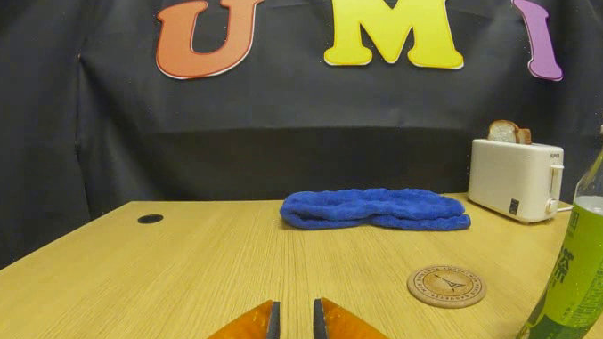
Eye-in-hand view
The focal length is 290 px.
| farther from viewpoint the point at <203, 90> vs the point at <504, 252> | The point at <203, 90>. |
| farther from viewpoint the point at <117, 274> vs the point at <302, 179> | The point at <302, 179>. |
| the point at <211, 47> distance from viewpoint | 24.6 inches. |
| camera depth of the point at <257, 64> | 24.0 inches. |
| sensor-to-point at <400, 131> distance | 22.8 inches. |
